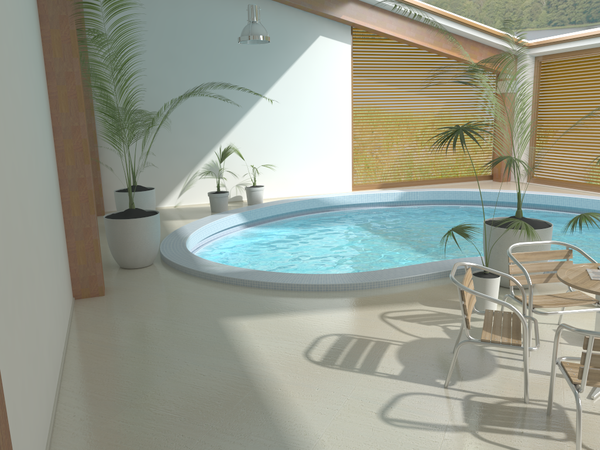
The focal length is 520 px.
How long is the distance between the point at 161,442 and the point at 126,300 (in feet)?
8.33

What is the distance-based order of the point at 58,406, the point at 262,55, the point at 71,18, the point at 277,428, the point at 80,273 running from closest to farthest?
the point at 277,428, the point at 58,406, the point at 71,18, the point at 80,273, the point at 262,55

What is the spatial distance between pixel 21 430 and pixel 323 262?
5260 millimetres

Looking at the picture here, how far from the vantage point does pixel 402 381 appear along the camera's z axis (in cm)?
352

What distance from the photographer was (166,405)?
3.30m

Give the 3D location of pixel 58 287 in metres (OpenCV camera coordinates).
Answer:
(-1.94, 0.51, 4.19)

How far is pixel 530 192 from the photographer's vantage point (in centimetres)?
1087

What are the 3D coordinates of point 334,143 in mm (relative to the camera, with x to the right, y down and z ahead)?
(785, -1827, 11699)

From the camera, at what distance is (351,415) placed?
10.3ft

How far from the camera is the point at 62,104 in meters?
4.93

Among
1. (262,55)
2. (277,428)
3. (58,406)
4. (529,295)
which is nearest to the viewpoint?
(277,428)

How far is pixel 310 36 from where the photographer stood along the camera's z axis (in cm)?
1106

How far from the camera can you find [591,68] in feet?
37.1

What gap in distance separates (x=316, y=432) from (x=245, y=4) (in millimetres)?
9454

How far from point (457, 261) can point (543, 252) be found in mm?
1888

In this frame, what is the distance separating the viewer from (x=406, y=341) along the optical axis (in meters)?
4.13

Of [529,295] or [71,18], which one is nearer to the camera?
[529,295]

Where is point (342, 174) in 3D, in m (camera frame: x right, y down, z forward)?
(0.97, -1.15, 11.91)

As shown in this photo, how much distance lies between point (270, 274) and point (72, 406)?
2718 mm

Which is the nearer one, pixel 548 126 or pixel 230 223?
pixel 230 223

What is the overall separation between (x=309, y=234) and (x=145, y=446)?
21.0ft

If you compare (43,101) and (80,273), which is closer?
(43,101)

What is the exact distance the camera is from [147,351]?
407 centimetres
